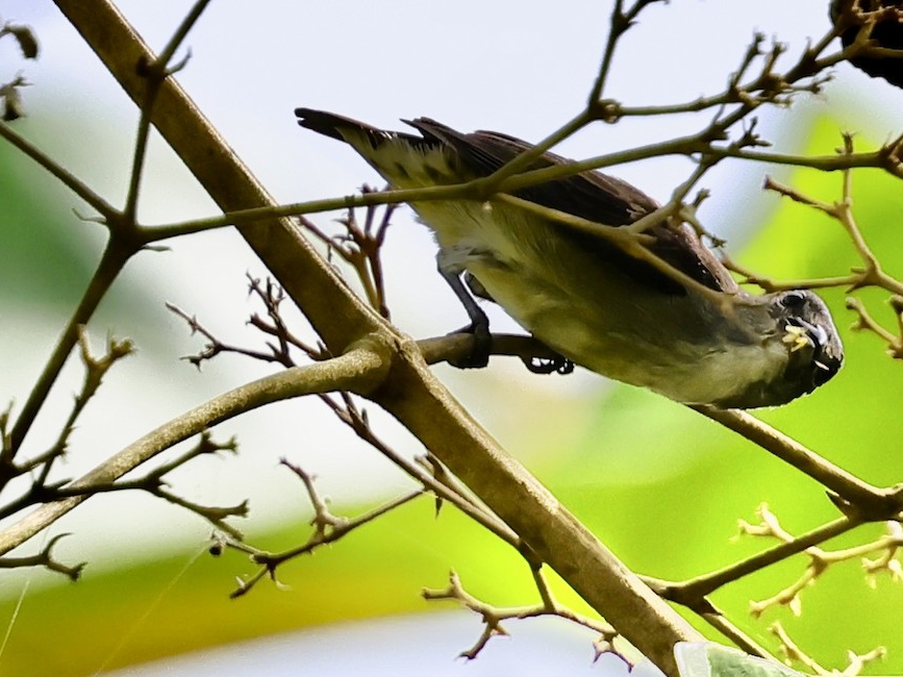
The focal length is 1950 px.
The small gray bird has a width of 3.2 cm.
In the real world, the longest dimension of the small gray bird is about 10.3 cm.
